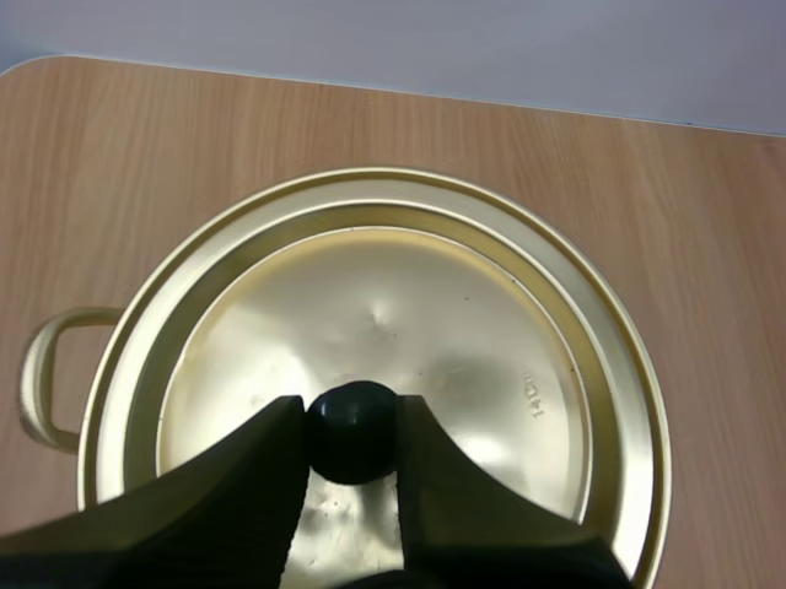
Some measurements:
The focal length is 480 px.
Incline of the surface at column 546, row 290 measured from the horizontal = 48°
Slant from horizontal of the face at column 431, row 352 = 17°
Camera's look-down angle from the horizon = 70°
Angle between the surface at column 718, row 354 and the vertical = 90°
